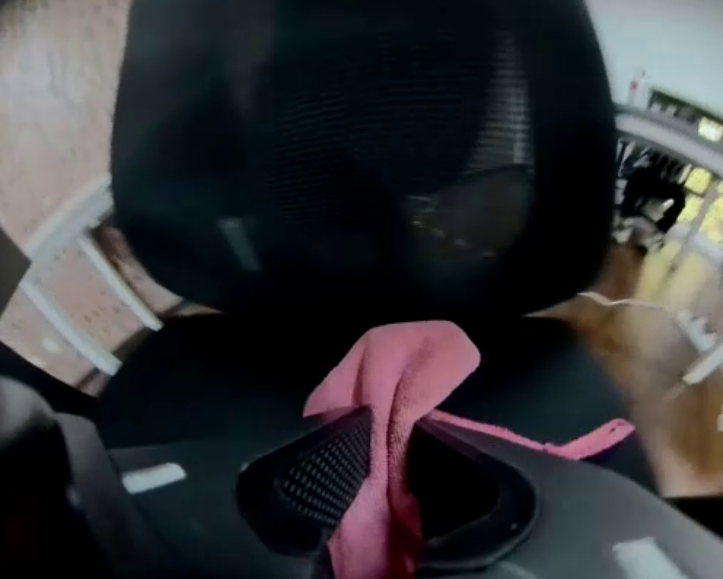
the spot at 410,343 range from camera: 11.1 cm
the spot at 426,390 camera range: 9.9 cm
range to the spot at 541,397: 10.2 cm
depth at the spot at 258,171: 13.3 cm
